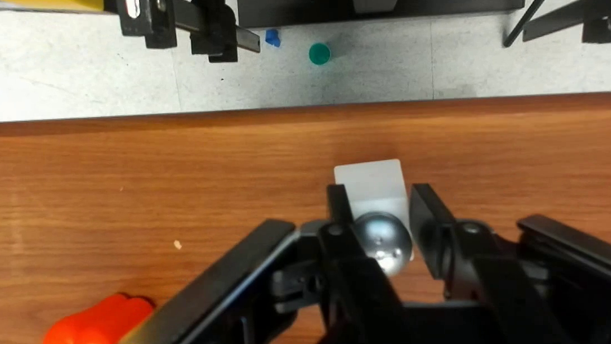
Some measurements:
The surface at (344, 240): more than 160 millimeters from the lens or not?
No
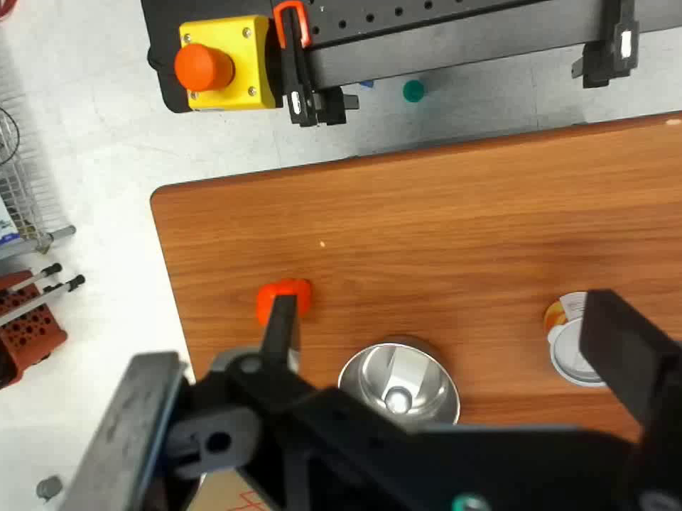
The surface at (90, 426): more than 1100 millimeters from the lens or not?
Yes
